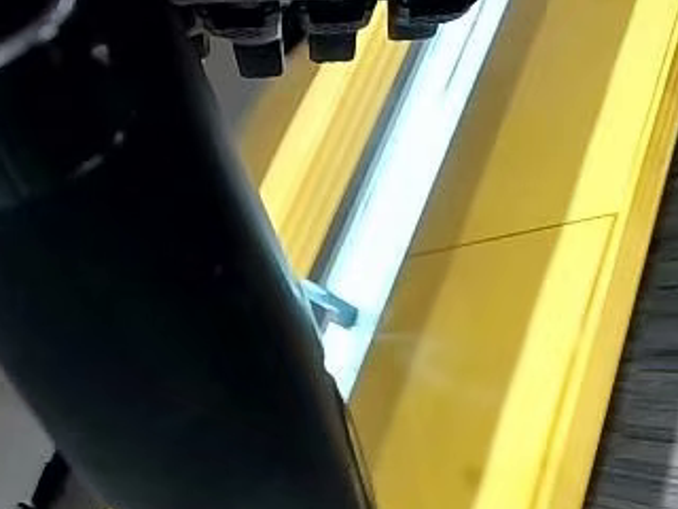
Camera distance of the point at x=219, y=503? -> Roughly 9.3 cm from the viewpoint.
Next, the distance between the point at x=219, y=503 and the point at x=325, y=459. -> 1.8 cm or so.
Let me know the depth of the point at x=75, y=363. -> 7.1 cm from the camera.
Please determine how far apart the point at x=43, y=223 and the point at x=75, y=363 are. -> The distance is about 1.9 cm.
